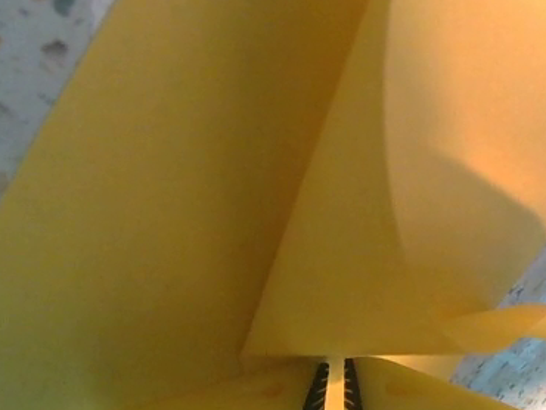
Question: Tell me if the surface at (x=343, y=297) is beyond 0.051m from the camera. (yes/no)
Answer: yes

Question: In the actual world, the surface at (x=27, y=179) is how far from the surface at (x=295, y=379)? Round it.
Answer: 0.05m

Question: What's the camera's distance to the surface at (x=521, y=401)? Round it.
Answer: 0.16m

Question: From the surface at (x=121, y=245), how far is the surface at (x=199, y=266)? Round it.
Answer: 0.01m

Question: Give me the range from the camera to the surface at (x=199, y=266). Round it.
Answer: 0.07m

